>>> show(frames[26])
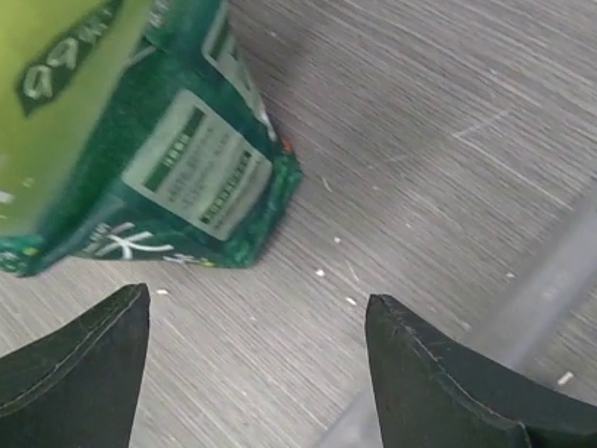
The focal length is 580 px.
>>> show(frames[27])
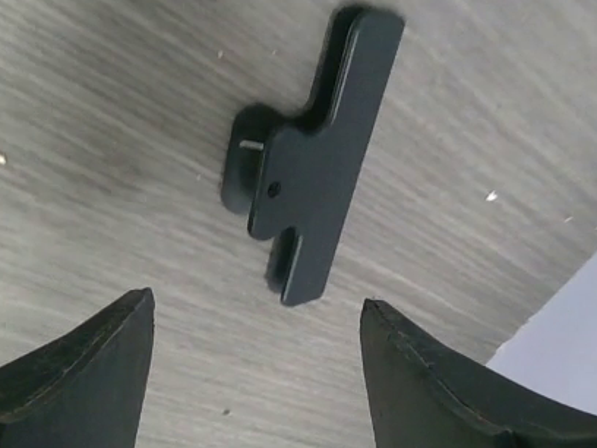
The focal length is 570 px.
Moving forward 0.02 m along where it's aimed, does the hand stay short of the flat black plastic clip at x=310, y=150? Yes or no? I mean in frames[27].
Yes

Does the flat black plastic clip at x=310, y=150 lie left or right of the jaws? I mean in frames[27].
Right

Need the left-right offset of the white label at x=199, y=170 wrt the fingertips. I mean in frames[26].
0.025 m to the left

